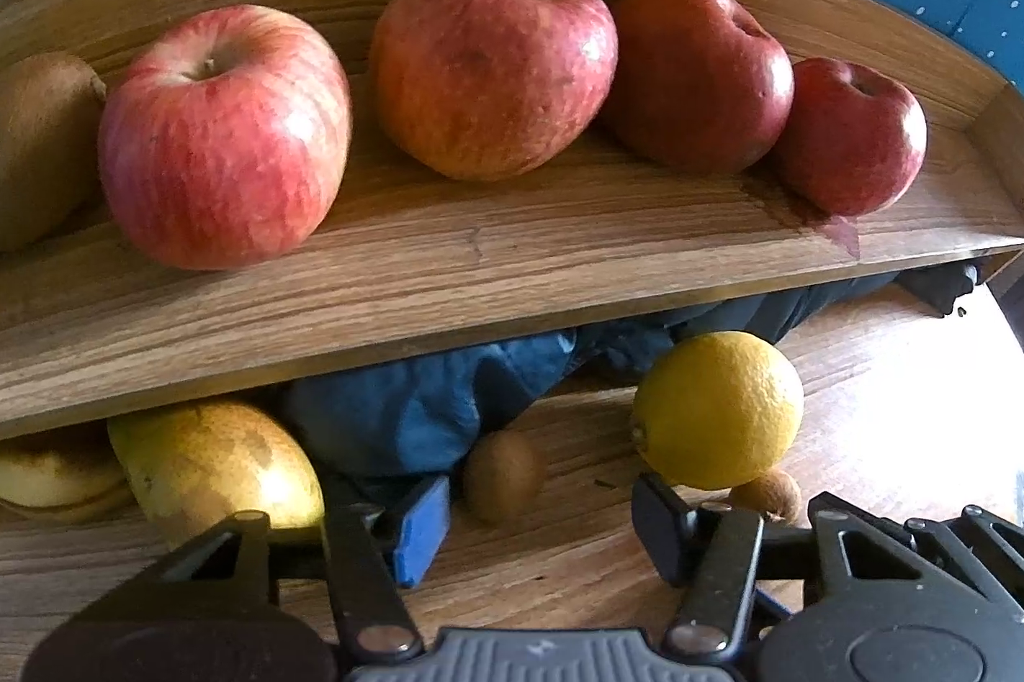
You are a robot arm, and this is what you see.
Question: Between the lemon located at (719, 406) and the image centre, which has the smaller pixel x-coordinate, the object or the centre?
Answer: the centre

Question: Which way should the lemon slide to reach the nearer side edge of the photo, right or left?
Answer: right

